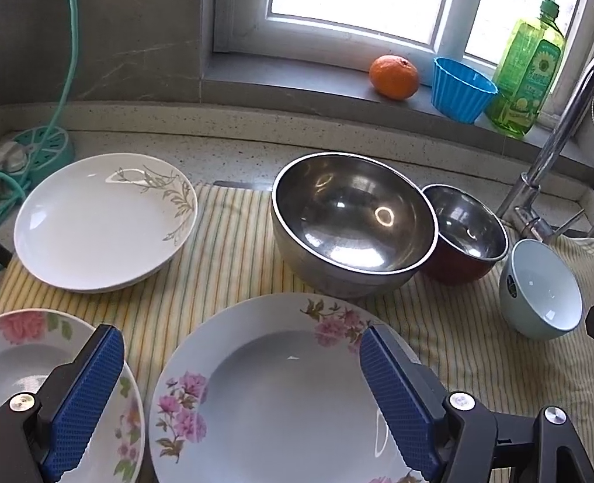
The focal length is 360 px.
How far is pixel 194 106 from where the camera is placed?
0.454m

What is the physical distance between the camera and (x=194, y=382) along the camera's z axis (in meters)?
0.222

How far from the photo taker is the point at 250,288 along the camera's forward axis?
11.88 inches

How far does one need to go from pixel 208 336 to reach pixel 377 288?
0.127 metres

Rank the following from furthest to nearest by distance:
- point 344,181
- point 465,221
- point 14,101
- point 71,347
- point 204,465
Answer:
1. point 14,101
2. point 465,221
3. point 344,181
4. point 71,347
5. point 204,465

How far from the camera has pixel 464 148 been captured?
1.702ft

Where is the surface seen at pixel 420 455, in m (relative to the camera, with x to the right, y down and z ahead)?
(0.031, 0.050, 0.071)

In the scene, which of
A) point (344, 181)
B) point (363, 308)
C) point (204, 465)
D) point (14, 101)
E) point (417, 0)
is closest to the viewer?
point (204, 465)

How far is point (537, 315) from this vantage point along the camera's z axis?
10.55 inches

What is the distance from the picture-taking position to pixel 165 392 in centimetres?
21.0

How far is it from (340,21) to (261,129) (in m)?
0.242

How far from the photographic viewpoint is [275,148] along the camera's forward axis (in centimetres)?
49.5

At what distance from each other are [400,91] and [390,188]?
0.218 meters

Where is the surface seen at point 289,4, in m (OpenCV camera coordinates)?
(0.002, -0.375, 0.483)

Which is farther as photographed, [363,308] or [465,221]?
[465,221]

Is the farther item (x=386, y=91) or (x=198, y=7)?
(x=386, y=91)

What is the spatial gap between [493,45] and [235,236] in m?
0.624

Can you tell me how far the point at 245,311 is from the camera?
0.262 metres

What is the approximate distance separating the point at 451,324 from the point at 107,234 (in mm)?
337

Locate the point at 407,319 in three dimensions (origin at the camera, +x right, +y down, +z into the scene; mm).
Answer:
(101, 69, 308)

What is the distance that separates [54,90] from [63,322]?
39.1 centimetres

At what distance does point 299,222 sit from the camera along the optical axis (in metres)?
0.311

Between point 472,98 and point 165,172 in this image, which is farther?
point 472,98
